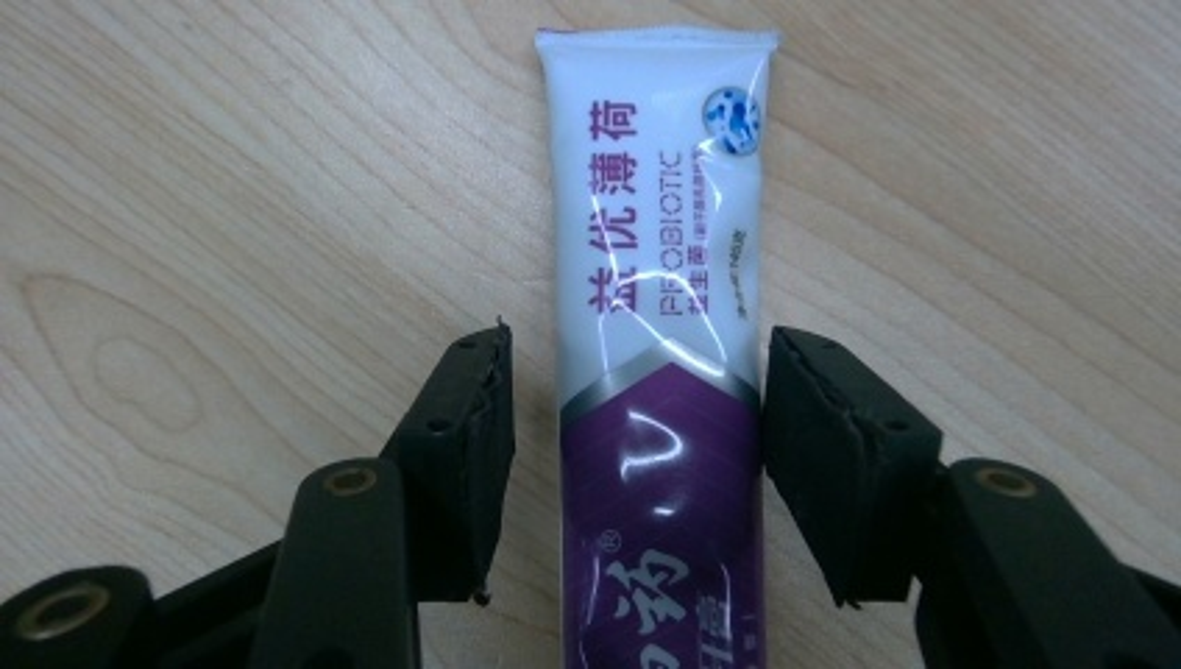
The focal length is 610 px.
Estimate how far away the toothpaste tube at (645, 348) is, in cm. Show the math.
Real size ≈ 3.2 cm
Endpoints: (561, 348), (756, 348)
Apparent size = 756 − 561 = 195 px
Distance from the camera = focal length × real size / apparent size = 610 × 3.2 / 195 = 10.0 cm
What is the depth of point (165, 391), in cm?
11.8
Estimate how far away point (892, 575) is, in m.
0.072
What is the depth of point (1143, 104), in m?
0.121
